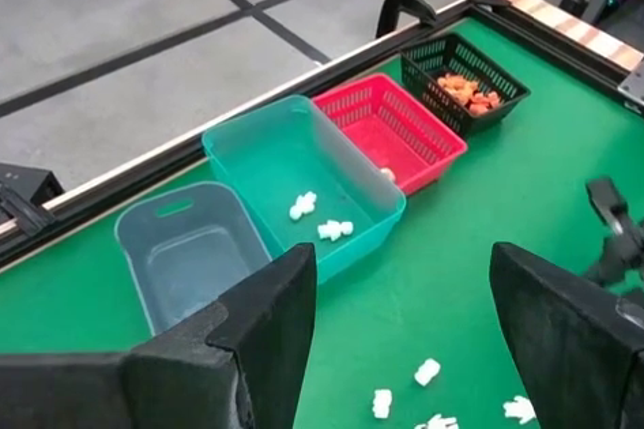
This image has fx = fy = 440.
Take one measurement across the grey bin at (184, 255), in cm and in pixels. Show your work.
Real size ≈ 10.9 cm
Edges: (132, 277), (249, 217)
Size in pixels = √((249 - 132)² + (277 - 217)²) = 131 px
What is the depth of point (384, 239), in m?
0.464
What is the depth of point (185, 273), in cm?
40.8
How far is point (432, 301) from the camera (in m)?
0.431
